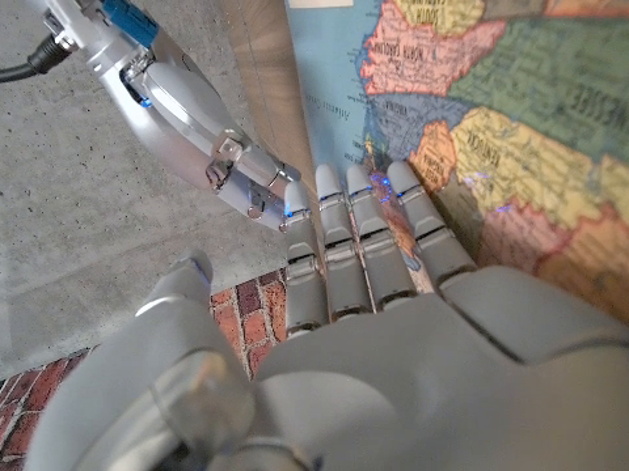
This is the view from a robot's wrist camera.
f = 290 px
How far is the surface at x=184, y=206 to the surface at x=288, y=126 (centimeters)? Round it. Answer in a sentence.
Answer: The estimated distance from the surface at x=288, y=126 to the surface at x=184, y=206 is 49 cm.
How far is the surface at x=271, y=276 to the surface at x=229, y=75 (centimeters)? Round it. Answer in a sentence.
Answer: The estimated distance from the surface at x=229, y=75 to the surface at x=271, y=276 is 49 cm.
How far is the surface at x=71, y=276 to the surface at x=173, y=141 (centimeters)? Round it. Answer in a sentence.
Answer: The estimated distance from the surface at x=173, y=141 to the surface at x=71, y=276 is 79 cm.
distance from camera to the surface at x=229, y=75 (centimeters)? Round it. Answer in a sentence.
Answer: In this image, the depth of the surface at x=229, y=75 is roughly 67 cm.
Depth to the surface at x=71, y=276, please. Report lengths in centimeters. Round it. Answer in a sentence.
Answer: From the viewpoint of this photo, the surface at x=71, y=276 is 75 cm away.
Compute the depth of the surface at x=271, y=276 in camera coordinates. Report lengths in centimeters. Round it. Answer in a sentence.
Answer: In camera coordinates, the surface at x=271, y=276 has a depth of 85 cm.
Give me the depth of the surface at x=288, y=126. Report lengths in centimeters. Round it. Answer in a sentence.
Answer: Along the camera's viewing axis, the surface at x=288, y=126 is 42 cm out.
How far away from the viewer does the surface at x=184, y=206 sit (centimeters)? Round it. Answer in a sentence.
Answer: The camera is separated from the surface at x=184, y=206 by 78 cm.
